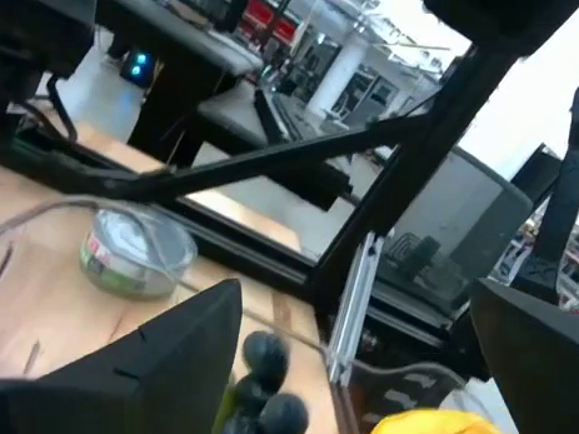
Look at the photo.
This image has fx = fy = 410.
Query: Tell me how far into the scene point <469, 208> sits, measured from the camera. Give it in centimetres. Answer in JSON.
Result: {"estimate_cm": 167.2}
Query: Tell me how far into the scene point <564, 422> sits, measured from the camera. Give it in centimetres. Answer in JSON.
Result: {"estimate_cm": 6.8}
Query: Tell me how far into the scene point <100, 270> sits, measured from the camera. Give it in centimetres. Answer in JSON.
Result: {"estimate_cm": 30.0}
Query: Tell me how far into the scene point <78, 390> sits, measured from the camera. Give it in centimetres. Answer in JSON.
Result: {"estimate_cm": 4.7}
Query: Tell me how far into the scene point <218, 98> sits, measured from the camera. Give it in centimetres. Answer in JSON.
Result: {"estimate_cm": 83.7}
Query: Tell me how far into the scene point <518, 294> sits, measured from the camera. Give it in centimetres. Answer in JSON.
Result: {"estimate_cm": 9.0}
